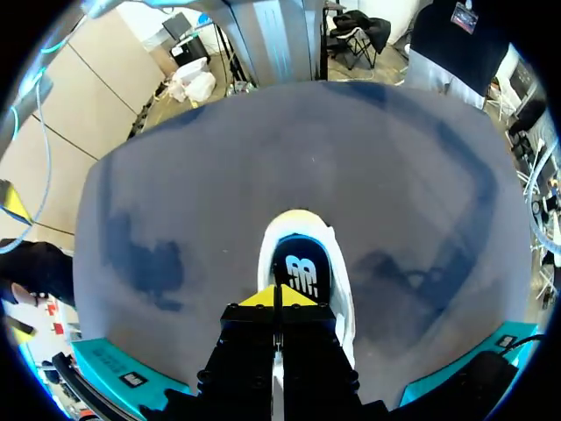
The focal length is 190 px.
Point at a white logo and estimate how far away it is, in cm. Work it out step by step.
Location: (302, 269)
Edges: (291, 277), (316, 275)
Size in pixels = √((316 − 291)² + (277 − 275)²) = 25 px
True size ≈ 2.6 cm
Distance = focal length × true size ÷ size in pixels = 190 × 2.6 ÷ 25 = 19.8 cm
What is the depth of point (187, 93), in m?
1.485
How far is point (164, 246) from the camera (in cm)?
29.7
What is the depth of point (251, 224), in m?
0.279
